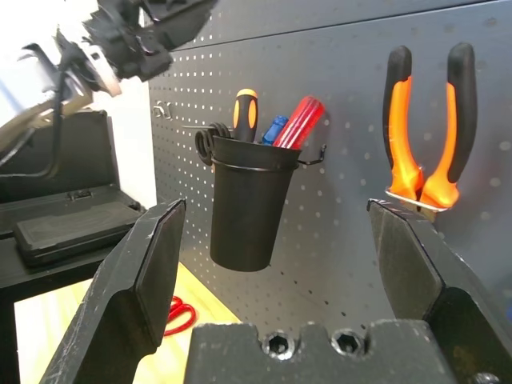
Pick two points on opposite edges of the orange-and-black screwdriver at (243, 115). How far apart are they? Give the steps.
Physical size ≈ 2.4 cm
Edges: (234, 115), (257, 115)
Size in pixels = 257 - 234 = 23 px
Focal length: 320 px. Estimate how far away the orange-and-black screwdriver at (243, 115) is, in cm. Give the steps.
Distance = focal length · physical size / size in pixels = 320 · 2.4 / 23 = 33.4 cm
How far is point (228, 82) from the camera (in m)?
0.43
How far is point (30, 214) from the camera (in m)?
1.11
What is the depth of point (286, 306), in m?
0.40
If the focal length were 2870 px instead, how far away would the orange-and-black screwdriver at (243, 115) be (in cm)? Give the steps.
Distance = focal length · physical size / size in pixels = 2870 · 2.4 / 23 = 299.5 cm
